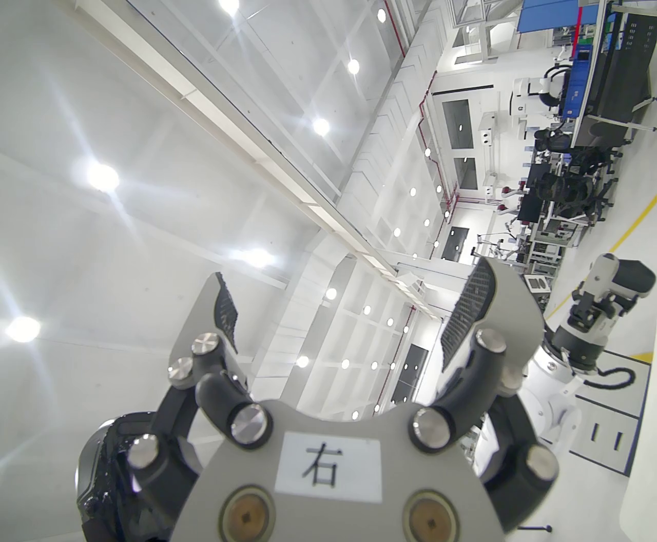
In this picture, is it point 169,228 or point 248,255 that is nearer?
point 169,228

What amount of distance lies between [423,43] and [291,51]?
3.594m

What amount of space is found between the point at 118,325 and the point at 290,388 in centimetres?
364.4

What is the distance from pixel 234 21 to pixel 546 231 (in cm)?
638.7

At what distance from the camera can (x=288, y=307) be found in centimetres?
468.0

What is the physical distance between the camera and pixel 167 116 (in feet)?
10.720

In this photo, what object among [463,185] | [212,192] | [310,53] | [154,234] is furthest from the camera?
[463,185]

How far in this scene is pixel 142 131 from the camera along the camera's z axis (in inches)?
122.80

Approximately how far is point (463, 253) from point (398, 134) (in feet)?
15.626

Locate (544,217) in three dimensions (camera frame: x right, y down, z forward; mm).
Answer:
(3654, -668, 4085)

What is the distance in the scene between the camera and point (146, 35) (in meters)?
2.100

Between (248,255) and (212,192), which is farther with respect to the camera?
(248,255)

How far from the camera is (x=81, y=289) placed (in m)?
2.957

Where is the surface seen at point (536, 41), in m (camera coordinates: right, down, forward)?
(5.196, -5.516, 5.669)

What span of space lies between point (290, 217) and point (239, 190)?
1177 mm

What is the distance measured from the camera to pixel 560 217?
12.465 ft

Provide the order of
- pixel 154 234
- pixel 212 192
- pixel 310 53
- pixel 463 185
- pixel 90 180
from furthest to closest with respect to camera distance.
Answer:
pixel 463 185, pixel 310 53, pixel 212 192, pixel 154 234, pixel 90 180

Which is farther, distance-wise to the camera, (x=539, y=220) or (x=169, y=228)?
(x=539, y=220)

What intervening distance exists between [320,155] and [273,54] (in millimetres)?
1894

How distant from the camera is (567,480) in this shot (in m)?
2.033

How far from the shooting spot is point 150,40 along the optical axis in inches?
84.26

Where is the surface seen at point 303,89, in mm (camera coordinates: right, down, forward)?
(-553, -3125, 4469)

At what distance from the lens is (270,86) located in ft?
13.218
